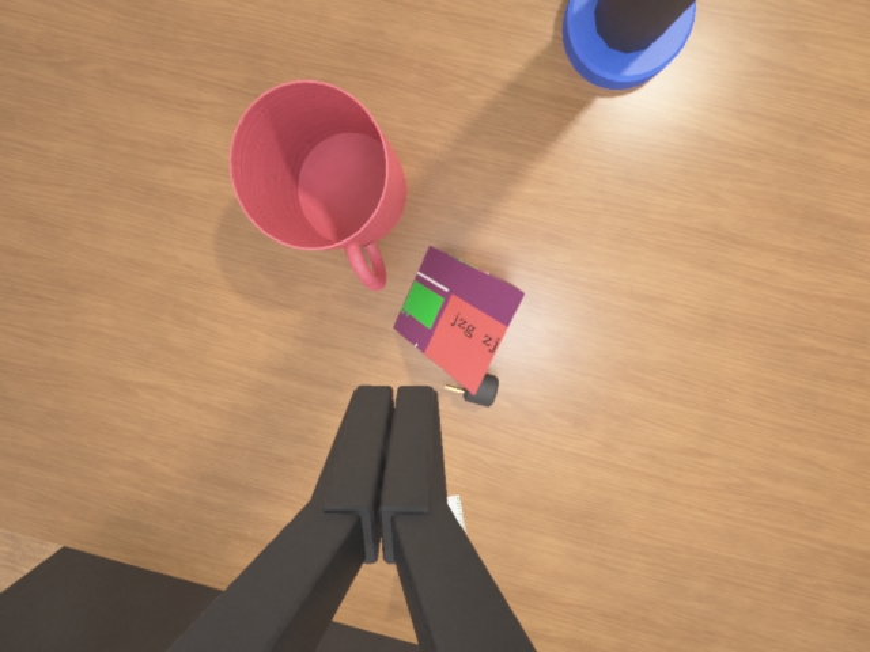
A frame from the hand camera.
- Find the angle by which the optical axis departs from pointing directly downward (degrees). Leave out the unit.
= 11
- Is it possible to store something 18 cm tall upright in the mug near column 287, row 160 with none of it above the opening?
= No
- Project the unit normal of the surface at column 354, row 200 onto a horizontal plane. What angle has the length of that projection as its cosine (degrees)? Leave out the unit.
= 90
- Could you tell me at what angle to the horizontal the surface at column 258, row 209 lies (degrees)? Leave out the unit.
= 90
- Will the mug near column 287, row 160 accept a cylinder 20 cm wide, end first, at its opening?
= No
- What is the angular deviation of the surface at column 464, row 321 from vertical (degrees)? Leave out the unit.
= 43
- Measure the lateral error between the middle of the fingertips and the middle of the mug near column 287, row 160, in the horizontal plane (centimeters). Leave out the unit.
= 12
